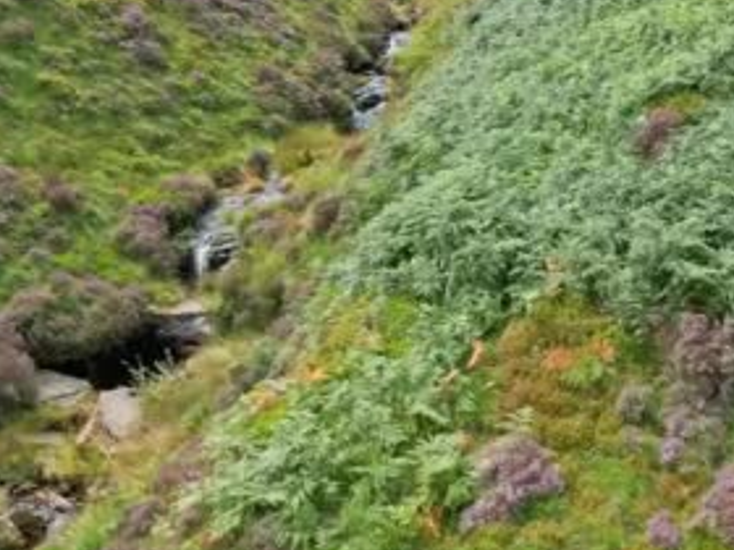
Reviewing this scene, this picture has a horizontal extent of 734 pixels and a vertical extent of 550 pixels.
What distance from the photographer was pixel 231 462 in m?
18.3

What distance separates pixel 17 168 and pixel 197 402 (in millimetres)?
15186

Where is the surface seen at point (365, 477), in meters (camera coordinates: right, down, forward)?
(0.01, 2.90, 15.90)

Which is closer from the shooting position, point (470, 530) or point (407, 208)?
point (470, 530)

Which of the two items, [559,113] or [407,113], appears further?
[407,113]

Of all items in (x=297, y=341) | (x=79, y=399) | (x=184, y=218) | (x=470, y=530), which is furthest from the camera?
(x=184, y=218)

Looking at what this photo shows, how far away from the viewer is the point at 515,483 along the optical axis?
14.8m

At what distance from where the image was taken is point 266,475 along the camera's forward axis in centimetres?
1692

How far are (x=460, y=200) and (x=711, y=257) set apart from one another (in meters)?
6.67

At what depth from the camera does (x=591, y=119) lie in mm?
23600

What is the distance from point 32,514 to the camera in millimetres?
24152

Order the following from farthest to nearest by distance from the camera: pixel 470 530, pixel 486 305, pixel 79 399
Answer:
pixel 79 399, pixel 486 305, pixel 470 530

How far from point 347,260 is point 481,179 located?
3403 mm

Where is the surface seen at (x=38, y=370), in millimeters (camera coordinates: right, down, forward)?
(-8314, 2434, 29850)

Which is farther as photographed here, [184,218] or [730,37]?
[184,218]

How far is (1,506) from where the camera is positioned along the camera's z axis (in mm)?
24767

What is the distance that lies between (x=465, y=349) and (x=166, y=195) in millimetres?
21944

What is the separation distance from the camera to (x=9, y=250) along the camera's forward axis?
3326 cm

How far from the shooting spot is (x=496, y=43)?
34503 mm

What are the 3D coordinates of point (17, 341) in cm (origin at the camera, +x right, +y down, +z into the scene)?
(-883, 169, 2984)

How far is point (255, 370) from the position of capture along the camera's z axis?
917 inches

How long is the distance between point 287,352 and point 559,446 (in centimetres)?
847

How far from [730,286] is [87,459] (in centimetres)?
1575
